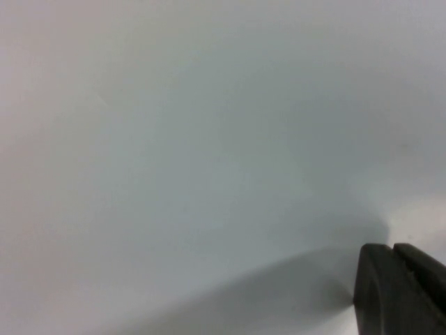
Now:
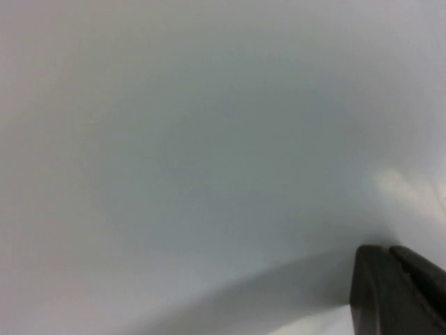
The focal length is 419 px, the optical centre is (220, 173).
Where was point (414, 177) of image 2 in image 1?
out of view
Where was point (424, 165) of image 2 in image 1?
out of view
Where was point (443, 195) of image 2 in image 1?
out of view
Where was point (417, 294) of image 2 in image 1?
on the gripper
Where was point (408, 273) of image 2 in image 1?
on the gripper
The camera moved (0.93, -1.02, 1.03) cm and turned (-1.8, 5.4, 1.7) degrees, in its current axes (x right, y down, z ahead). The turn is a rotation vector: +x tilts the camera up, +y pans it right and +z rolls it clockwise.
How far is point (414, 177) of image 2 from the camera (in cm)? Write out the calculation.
Match in image 1: out of view, so can't triangulate
Depth by eye: about 12.7 cm
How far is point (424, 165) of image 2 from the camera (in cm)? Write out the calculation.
Match in image 1: out of view, so can't triangulate
Depth by eye: about 12.8 cm
